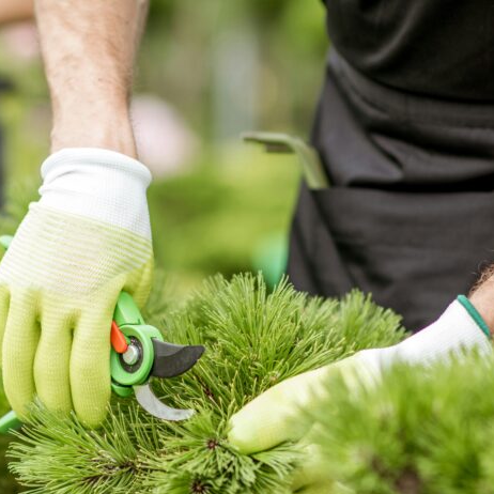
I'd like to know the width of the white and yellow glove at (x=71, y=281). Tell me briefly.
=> The white and yellow glove at (x=71, y=281): about 10.5 cm.
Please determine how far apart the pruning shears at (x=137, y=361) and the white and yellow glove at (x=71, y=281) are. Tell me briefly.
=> Roughly 7.7 cm.
